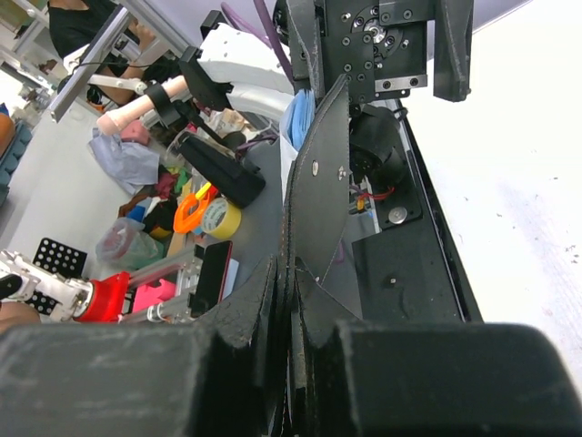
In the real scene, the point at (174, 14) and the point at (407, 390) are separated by 75.2 centimeters, point to point.
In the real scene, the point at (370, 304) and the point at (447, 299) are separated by 10.9 centimeters, point to point.
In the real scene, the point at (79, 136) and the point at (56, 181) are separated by 45.3 centimeters, point to point.
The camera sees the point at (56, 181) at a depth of 234.6 centimeters.
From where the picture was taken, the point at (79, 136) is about 261.7 centimeters away.
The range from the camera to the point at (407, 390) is 3.0 centimeters.
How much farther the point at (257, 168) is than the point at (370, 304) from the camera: 29.6 centimeters.
